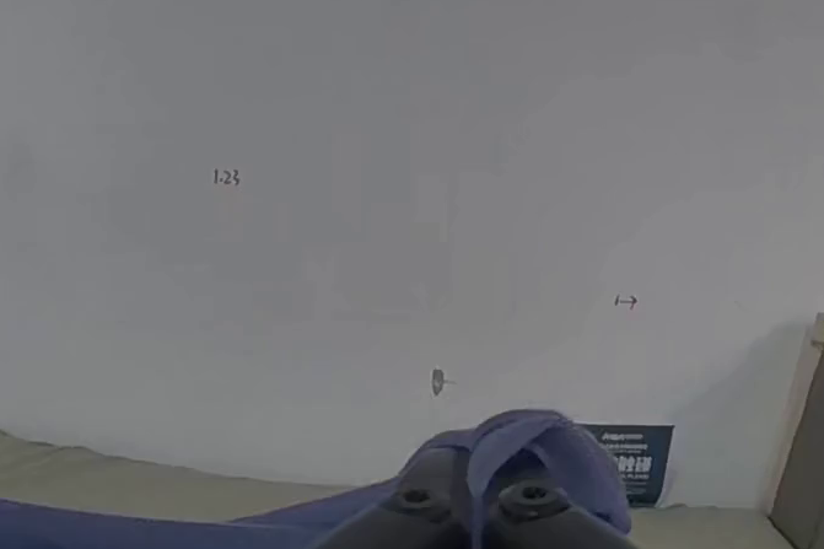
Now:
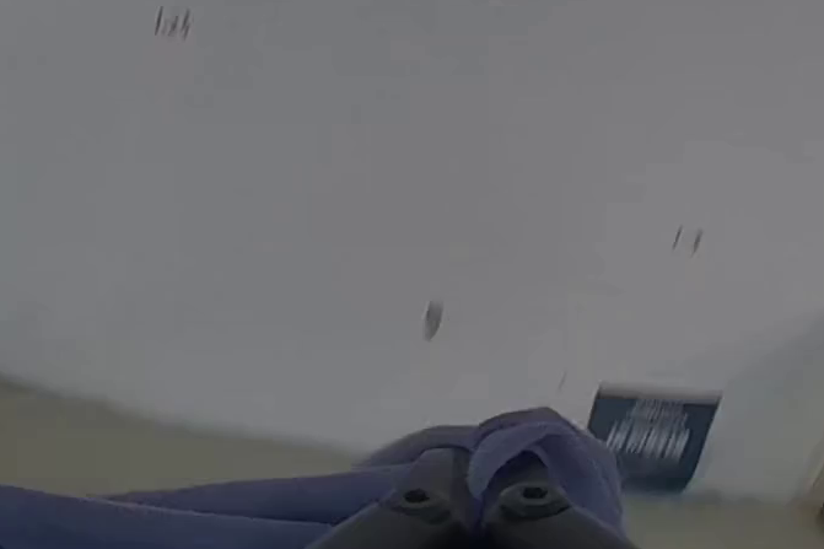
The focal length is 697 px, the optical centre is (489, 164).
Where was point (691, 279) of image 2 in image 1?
[633, 332]
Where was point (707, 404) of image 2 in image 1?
[664, 429]
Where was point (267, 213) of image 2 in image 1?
[306, 312]
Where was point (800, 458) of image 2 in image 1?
[754, 469]
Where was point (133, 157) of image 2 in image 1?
[203, 279]
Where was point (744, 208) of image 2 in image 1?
[667, 273]
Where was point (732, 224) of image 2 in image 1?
[659, 286]
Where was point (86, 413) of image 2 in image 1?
[179, 473]
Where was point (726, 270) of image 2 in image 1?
[660, 322]
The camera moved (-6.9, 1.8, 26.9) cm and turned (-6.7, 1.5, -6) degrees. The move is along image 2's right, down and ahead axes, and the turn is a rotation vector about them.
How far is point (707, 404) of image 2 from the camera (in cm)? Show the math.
In image 1: (664, 429)
Lens distortion: too large to triangulate
Estimated depth ≈ 86.1 cm
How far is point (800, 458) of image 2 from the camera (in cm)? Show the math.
In image 1: (754, 469)
Lens distortion: too large to triangulate
Estimated depth ≈ 90.8 cm
